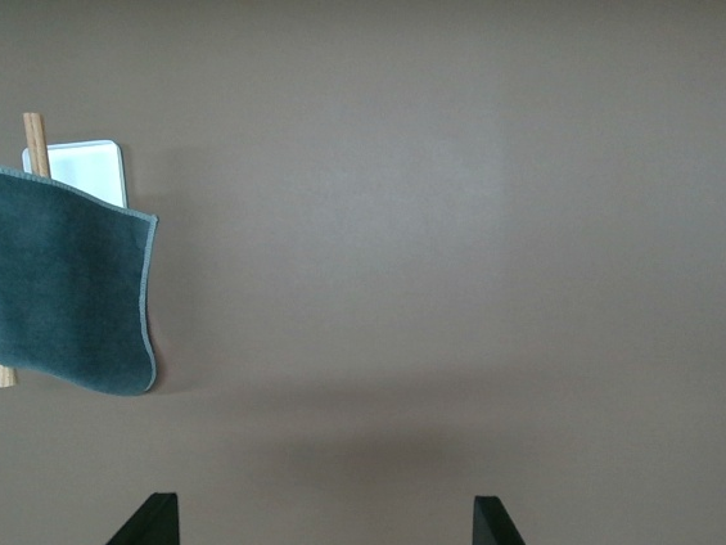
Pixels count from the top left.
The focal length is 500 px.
Input: Find the distance between the towel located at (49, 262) and the camera.
Output: 45.3 cm
Input: Is the towel on the gripper's right or left side?
Output: Left
Input: Work out whether, in its camera frame, the gripper shifts up or down to point straight at the towel.
Output: Up
